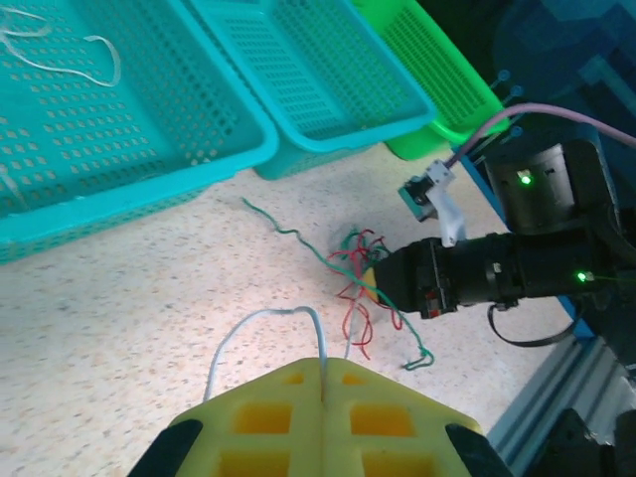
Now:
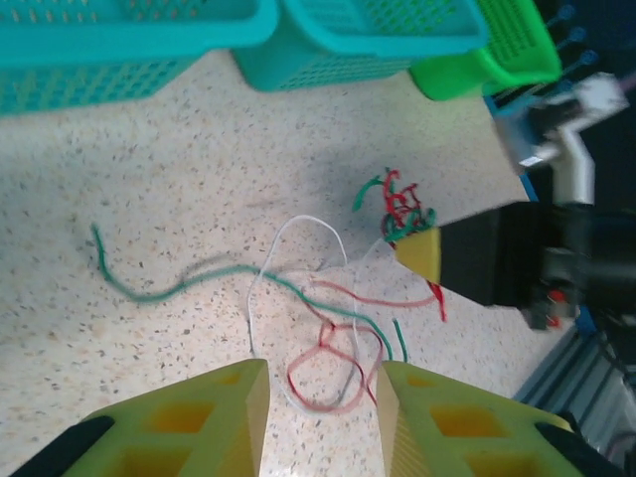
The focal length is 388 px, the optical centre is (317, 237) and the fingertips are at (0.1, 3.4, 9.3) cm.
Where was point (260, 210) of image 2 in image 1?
[281, 268]
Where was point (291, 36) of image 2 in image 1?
[288, 145]
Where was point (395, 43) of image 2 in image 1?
[362, 135]
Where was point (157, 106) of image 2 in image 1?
[199, 204]
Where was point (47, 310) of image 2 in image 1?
[147, 354]
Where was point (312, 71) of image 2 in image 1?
[305, 161]
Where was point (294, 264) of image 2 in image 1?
[312, 306]
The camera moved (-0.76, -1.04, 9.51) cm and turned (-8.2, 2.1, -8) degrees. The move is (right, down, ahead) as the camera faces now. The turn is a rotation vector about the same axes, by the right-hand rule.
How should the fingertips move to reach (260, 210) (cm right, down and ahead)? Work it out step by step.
In image 1: (281, 268)
Lens distortion: small
Without the rotation = (281, 268) rotated by (8.2, -2.1, 8) degrees = (267, 206)
Parallax in x = 267 − 260 = 7 px, too small to triangulate
Depth by eye ≈ 29.1 cm
Right of the camera = (x − centre x) × depth / focal length = (260 − 317) × 29.1 / 388 = -4.3 cm
Down from the camera = (y − centre y) × depth / focal length = (210 − 237) × 29.1 / 388 = -2.0 cm
From the fingertips = (right, down, depth) − fingertips = (-4.3, -2.0, 29.1) − (0.1, 3.4, 9.3) = (-4.4, -5.4, 19.8) cm
Would the fingertips close on that exact spot? no
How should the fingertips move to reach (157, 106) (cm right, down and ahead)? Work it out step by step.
In image 1: (199, 204)
Lens distortion: small
Without the rotation = (199, 204) rotated by (8.2, -2.1, 8) degrees = (190, 128)
Parallax in x = 190 − 157 = 33 px
Pixels from centre = 190 − 317 = -127 px
Depth = (focal length × move right − pixels from centre × move ahead) / parallax = (388 × (-0.76) − (-127) × 9.51) / 33 = (-294.88 − (-1207.77)) / 33 = 912.89 / 33 = 27.7 cm
Right of the camera ≈ -11.6 cm
Down from the camera ≈ -9.4 cm
From the fingertips = (right, down, depth) − fingertips = (-11.6, -9.4, 27.7) − (0.1, 3.4, 9.3) = (-11.7, -12.8, 18.4) cm
Would the fingertips close on that exact spot? no
